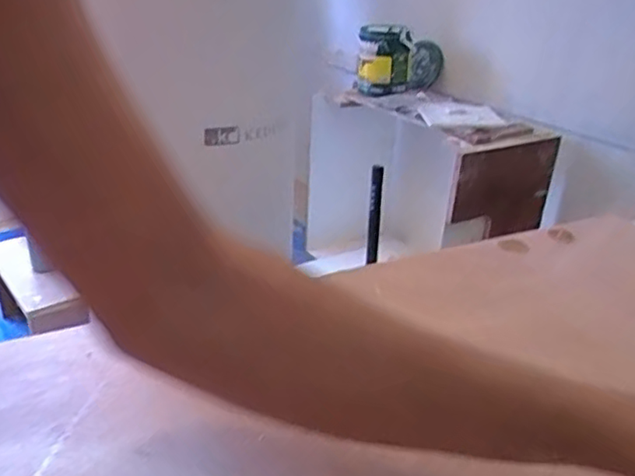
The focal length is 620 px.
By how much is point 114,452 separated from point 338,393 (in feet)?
0.493

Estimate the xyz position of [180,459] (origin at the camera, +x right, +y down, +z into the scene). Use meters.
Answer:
(-0.081, 0.131, 0.364)

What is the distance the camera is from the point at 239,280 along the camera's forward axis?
1.065 ft

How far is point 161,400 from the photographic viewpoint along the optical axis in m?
0.410

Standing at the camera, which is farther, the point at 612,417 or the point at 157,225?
the point at 157,225

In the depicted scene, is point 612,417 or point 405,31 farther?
point 405,31

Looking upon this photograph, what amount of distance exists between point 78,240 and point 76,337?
195 mm

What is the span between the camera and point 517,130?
1.446 meters

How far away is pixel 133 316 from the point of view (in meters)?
0.330

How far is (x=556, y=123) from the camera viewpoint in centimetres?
149.5

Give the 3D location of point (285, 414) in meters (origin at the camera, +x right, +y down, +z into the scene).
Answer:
(-0.017, 0.093, 0.327)

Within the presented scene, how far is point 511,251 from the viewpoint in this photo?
0.607m

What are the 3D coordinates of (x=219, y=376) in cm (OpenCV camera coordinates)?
(-5.2, 7.4, 32.9)

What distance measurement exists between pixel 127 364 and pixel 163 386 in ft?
0.129

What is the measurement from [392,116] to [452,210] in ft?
1.085

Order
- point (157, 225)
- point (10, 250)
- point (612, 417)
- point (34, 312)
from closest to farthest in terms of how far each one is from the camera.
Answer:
point (612, 417) → point (157, 225) → point (34, 312) → point (10, 250)

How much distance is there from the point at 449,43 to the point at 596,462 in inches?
60.38

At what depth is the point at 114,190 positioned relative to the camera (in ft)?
1.015

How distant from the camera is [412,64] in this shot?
5.747 ft

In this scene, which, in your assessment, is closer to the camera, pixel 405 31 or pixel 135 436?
pixel 135 436

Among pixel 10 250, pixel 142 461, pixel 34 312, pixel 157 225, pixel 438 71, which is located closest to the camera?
pixel 157 225

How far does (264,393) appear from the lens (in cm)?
32.6

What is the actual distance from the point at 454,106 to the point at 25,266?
3.731ft
